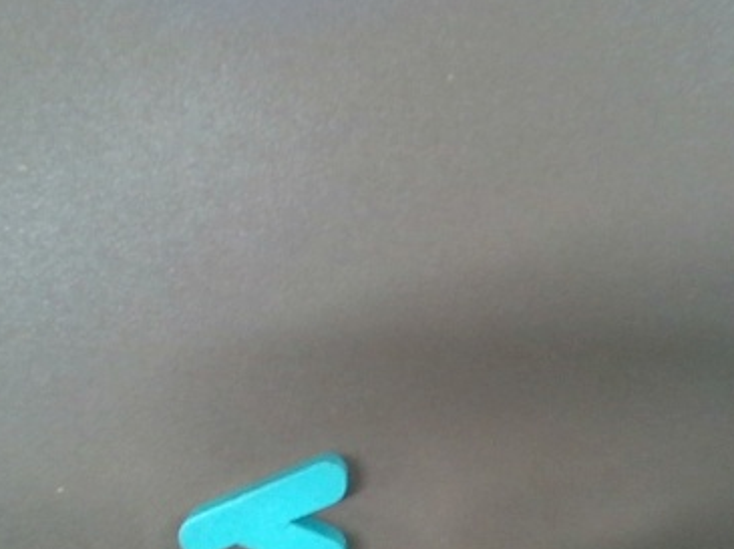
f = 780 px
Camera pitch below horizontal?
89 deg.
